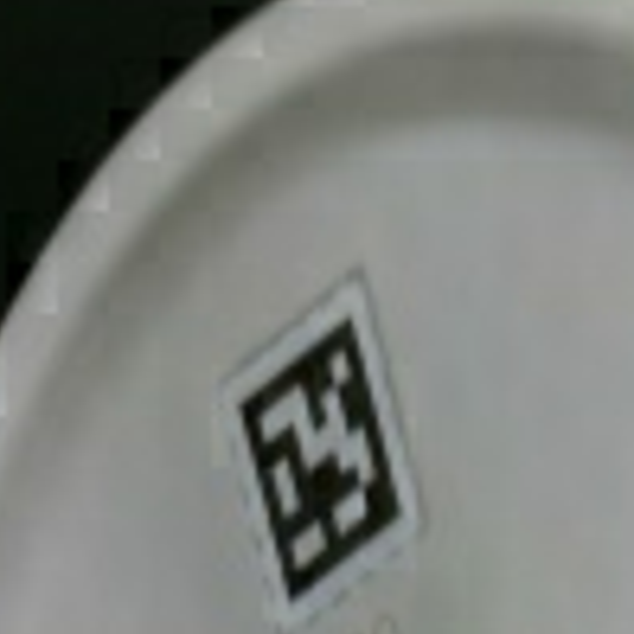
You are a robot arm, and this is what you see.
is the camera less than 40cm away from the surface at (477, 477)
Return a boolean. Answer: True
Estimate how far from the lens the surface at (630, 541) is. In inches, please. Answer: 6.4in.
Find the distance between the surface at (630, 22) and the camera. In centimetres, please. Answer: 15.5cm.
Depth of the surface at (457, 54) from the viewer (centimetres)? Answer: 15.9cm.
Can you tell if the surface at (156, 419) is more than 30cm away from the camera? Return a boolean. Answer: False
